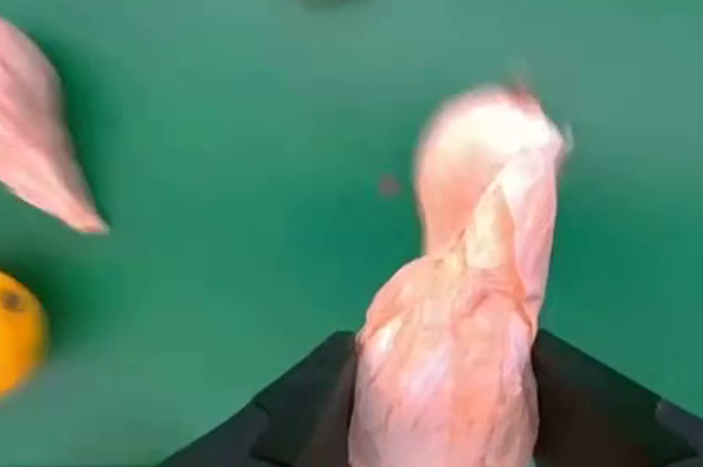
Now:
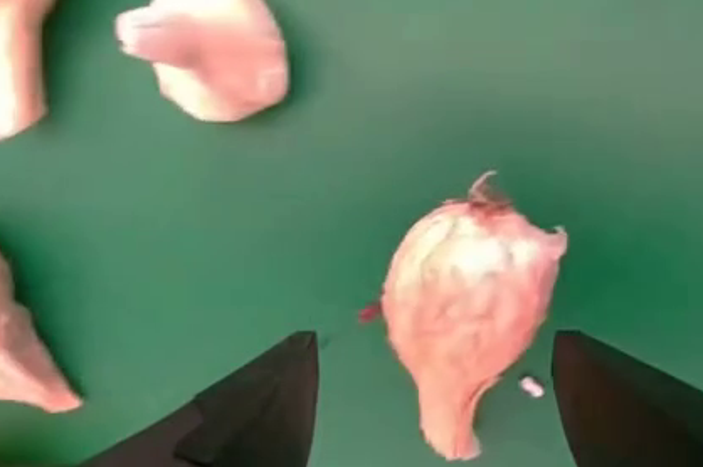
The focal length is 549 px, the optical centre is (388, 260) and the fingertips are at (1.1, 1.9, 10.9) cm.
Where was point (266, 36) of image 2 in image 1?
out of view
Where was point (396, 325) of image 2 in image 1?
[425, 184]
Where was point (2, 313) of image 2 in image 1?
[53, 124]
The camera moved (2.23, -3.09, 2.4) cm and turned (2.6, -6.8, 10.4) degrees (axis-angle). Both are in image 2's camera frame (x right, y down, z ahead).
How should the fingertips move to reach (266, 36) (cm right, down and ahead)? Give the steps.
In image 1: out of view, so can't triangulate
Depth by eye ≈ 12.5 cm
Right of the camera = (x − centre x) × depth ÷ focal length = (266 − 388) × 12.5 ÷ 549 = -2.8 cm
Down from the camera = (y − centre y) × depth ÷ focal length = (36 − 260) × 12.5 ÷ 549 = -5.1 cm
Offset = (right, down, depth) − fingertips = (-2.8, -5.1, 12.5) − (1.1, 1.9, 10.9) = (-3.9, -7.0, 1.6) cm
Would closing now pinch that exact spot? no
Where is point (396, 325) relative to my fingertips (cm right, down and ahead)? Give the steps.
In image 1: (425, 184)
Lens distortion: small
Corrected for the turn = (425, 184) rotated by (-2.6, 6.8, -10.4) degrees = (478, 197)
Parallax in y = 197 − 325 = -128 px
Pixels from centre = 197 − 260 = -63 px
Depth = (focal length × move down − pixels from centre × move ahead) ÷ parallax = (549 × (-3.09) − (-63) × 2.4) ÷ (-128) = (-1696.41 − (-151.2)) ÷ (-128) = -1545.21 ÷ (-128) = 12.1 cm
Right of the camera = (x − centre x) × depth ÷ focal length = (396 − 388) × 12.1 ÷ 549 = 0.2 cm
Down from the camera = (y − centre y) × depth ÷ focal length = (325 − 260) × 12.1 ÷ 549 = 1.4 cm
Offset = (right, down, depth) − fingertips = (0.2, 1.4, 12.1) − (1.1, 1.9, 10.9) = (-0.9, -0.5, 1.2) cm
Would closing now pinch that exact spot? maybe
